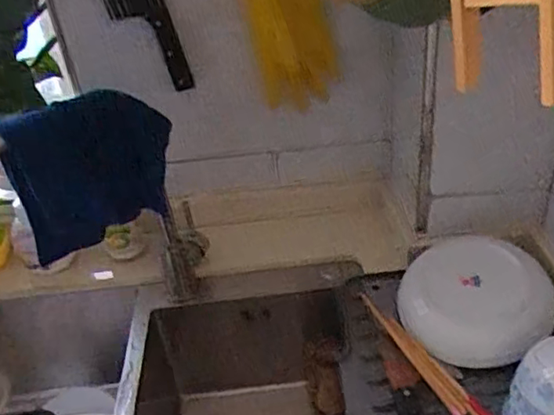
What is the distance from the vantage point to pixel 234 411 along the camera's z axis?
97.1cm

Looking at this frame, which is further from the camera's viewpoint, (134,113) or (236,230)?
(236,230)

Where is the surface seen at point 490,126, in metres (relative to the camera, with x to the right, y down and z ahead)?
(0.279, -0.106, 0.766)

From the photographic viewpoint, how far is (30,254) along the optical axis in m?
0.929

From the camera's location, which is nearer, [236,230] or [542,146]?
[542,146]

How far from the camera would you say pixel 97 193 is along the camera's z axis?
794 mm

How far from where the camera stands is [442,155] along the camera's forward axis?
78.9 cm

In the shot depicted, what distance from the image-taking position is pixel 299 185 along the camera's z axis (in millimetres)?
1012

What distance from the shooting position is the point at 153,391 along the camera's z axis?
3.170 ft

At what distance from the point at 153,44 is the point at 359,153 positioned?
36.1 cm

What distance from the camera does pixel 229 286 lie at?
3.085ft

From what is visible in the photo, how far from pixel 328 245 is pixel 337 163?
7.00 inches

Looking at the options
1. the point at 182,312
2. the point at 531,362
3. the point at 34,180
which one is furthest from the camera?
the point at 182,312

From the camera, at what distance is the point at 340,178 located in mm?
1007

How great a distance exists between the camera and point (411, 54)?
0.772m

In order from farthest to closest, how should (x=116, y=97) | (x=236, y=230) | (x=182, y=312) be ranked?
(x=236, y=230), (x=182, y=312), (x=116, y=97)

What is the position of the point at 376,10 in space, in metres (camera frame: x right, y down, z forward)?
(0.104, -0.207, 0.623)

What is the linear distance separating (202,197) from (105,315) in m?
0.242

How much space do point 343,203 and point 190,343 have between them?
350mm

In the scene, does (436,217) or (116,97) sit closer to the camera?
(116,97)

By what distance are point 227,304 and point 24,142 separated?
355 mm

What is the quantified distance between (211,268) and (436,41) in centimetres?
47.4

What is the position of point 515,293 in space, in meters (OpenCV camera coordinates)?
(0.289, 0.104, 0.709)
